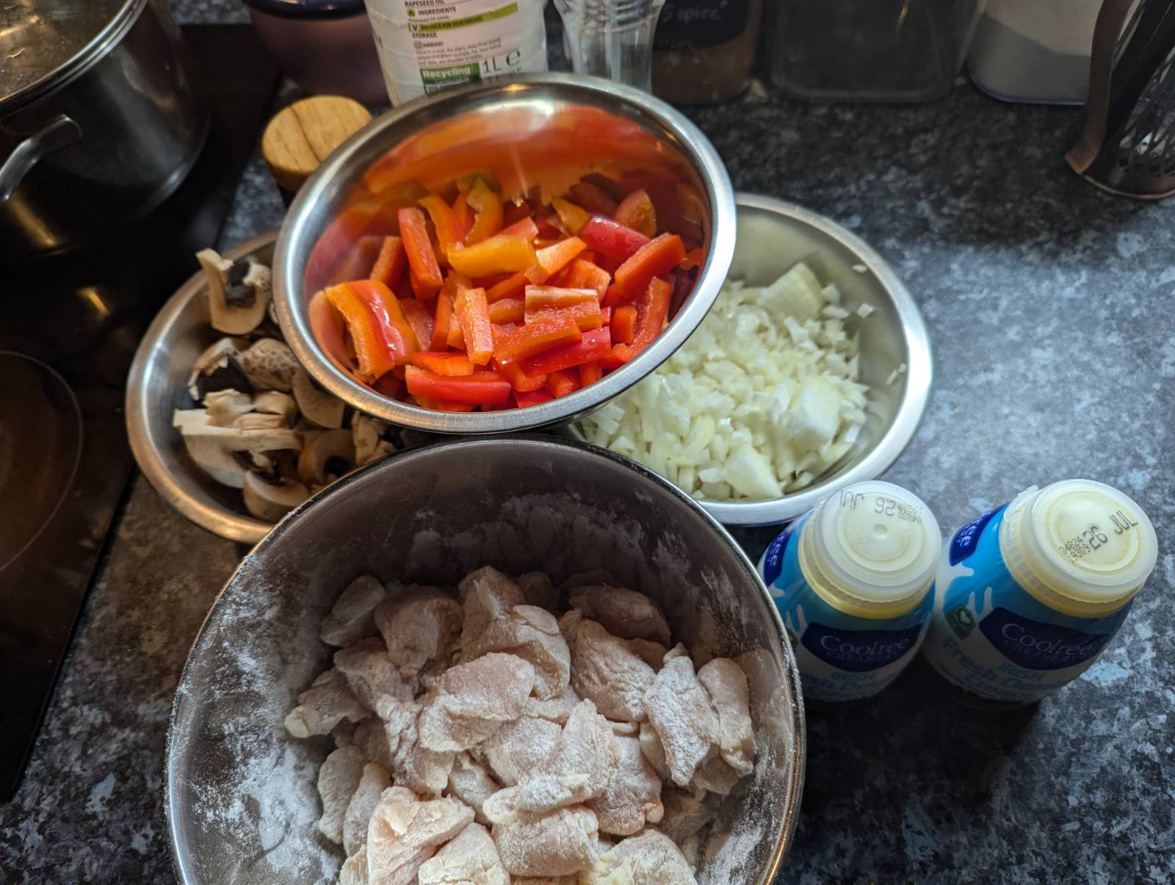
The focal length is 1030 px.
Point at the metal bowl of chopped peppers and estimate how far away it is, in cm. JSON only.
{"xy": [503, 254], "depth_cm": 41.3}
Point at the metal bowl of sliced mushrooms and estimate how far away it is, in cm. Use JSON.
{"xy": [239, 405], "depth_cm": 41.9}
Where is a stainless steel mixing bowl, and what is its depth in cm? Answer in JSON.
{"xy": [493, 120], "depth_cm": 43.2}
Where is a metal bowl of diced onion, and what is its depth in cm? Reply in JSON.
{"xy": [869, 360], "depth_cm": 45.1}
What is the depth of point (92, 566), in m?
0.43
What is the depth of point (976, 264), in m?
0.49
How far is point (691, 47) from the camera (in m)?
0.51
